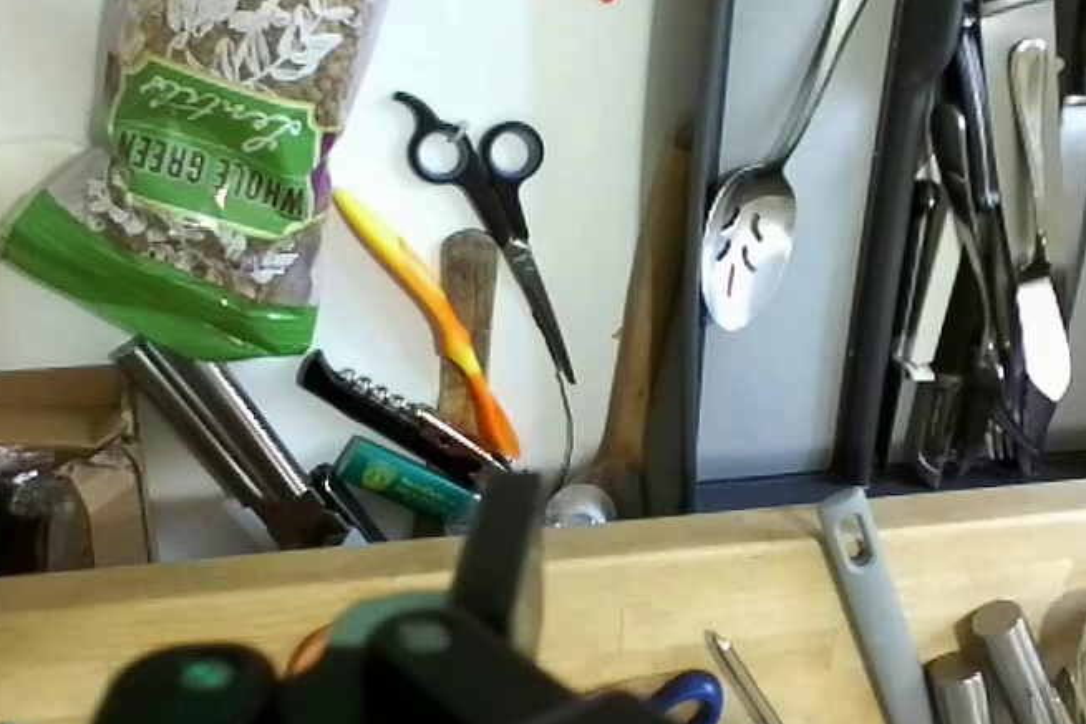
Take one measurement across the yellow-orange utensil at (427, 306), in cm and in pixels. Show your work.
Real size ≈ 15.2 cm
Endpoints: (355, 195), (518, 448)
Size in the image = √((518 − 355)² + (448 − 195)²) = 301 px
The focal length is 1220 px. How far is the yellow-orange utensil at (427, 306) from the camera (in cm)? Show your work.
Distance = focal length × real size / size in the image = 1220 × 15.2 / 301 = 61.6 cm
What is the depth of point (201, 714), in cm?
10.2
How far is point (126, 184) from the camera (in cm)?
49.3
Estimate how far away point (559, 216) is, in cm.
59.0
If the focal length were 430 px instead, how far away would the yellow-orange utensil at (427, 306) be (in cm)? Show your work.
Distance = focal length × real size / size in the image = 430 × 15.2 / 301 = 21.7 cm
